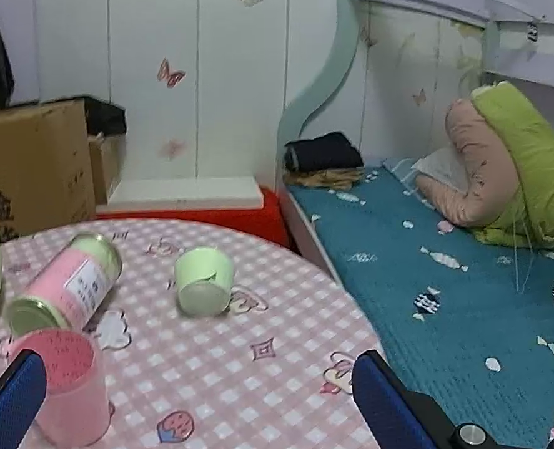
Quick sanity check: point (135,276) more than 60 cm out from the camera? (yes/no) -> no
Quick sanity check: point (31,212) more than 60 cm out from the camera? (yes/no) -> yes
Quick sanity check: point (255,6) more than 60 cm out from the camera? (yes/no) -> yes
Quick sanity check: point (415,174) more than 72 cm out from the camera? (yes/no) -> yes
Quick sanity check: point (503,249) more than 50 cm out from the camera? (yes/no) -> yes
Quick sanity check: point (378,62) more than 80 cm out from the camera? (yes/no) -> yes
